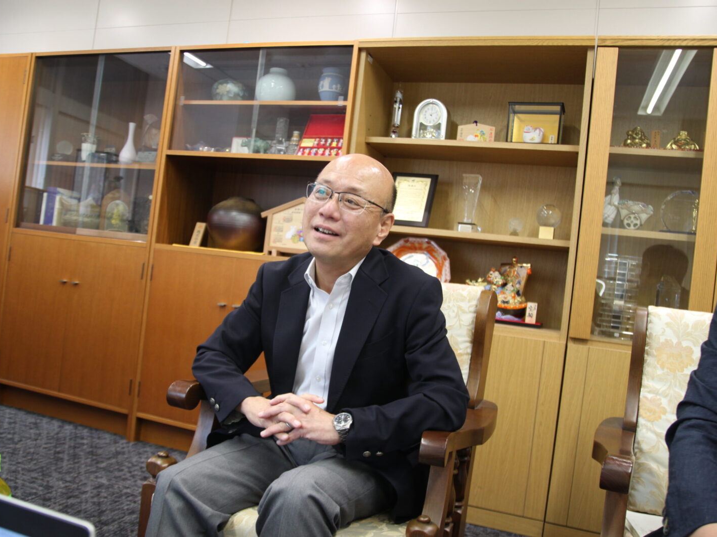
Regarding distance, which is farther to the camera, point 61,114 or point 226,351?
point 61,114

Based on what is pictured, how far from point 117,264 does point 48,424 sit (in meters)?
0.93

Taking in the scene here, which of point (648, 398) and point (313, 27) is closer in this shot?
point (648, 398)

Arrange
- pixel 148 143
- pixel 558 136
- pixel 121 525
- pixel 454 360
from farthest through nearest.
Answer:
pixel 148 143, pixel 558 136, pixel 121 525, pixel 454 360

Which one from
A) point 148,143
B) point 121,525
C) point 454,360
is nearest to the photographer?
point 454,360

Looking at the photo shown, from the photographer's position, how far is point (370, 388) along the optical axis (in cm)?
143

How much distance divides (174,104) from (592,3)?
7.07 feet

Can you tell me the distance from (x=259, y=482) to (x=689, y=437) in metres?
0.89

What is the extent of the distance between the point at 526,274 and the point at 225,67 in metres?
1.84

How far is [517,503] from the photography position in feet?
7.85

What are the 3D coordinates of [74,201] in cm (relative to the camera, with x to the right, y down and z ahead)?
(-161, -38, 325)

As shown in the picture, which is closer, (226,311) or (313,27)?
(226,311)

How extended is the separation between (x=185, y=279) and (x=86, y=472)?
97 centimetres

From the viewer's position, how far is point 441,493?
1.22 m

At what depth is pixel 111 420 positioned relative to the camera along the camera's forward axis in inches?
120

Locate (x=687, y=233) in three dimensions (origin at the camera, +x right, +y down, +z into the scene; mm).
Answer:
(1285, -138, 2294)

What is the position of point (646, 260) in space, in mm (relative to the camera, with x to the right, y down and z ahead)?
(1160, -32, 2364)

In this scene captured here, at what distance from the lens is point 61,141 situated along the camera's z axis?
10.9 feet

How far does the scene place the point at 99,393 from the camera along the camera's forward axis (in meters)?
3.02

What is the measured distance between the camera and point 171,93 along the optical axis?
2.99 meters

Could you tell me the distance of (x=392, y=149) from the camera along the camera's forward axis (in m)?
2.87

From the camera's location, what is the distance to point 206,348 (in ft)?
5.01

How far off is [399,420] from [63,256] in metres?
2.56
